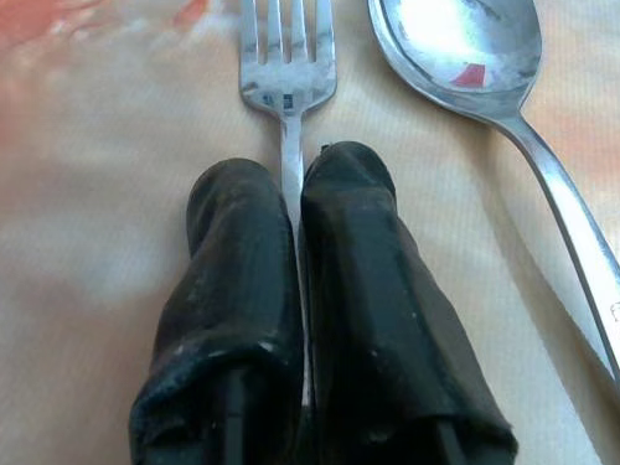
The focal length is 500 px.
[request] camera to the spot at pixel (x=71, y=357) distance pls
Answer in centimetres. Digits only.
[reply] 8.5
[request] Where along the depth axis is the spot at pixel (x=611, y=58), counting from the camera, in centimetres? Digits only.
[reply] 13.3
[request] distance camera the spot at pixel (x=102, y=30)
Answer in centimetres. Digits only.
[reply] 13.2
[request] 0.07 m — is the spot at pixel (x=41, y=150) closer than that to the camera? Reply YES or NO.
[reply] NO
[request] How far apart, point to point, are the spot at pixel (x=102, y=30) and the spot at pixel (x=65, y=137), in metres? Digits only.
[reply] 0.038
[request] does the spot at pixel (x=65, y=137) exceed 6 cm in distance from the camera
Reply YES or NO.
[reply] YES
